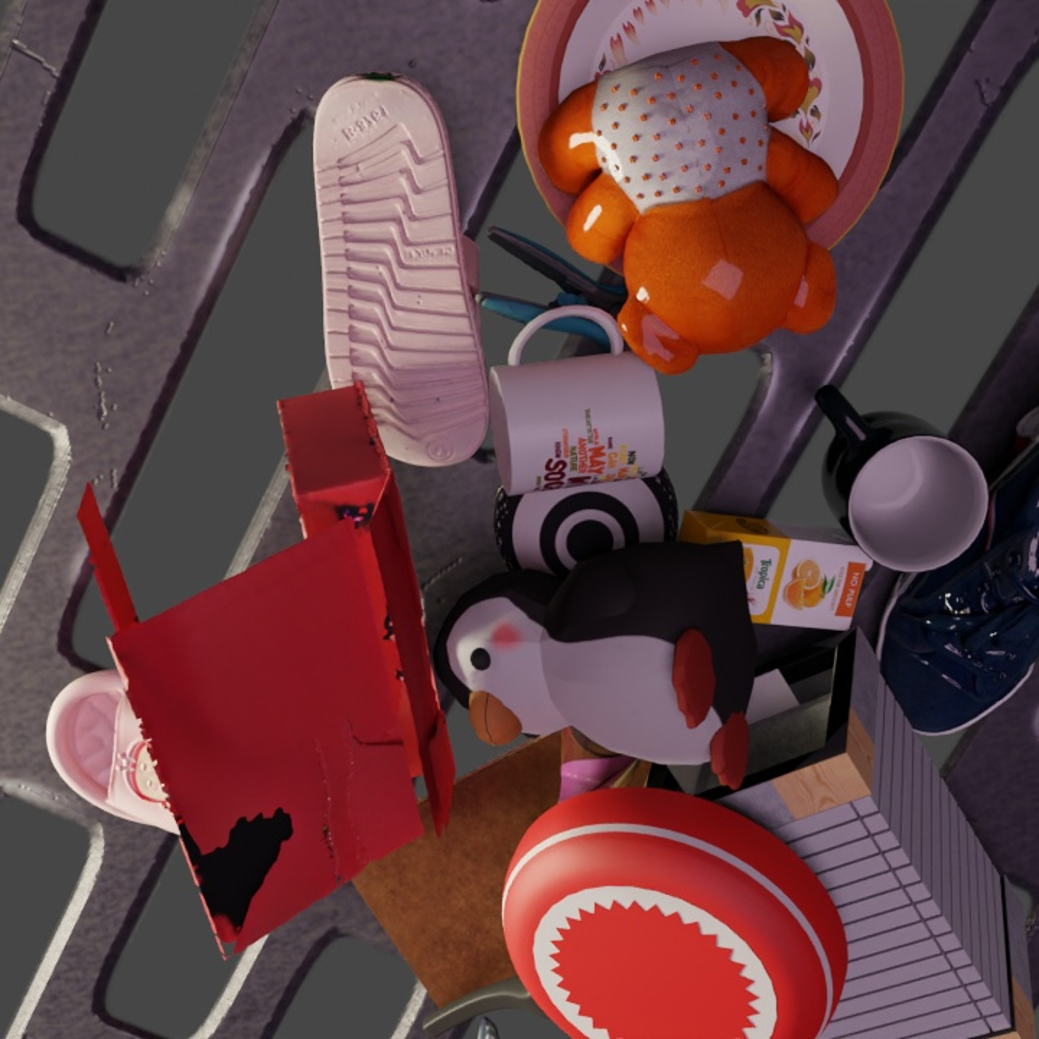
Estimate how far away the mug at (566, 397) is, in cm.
77.5
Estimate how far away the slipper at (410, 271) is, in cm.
79.0
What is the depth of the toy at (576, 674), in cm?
77.9
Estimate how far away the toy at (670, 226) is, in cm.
75.7
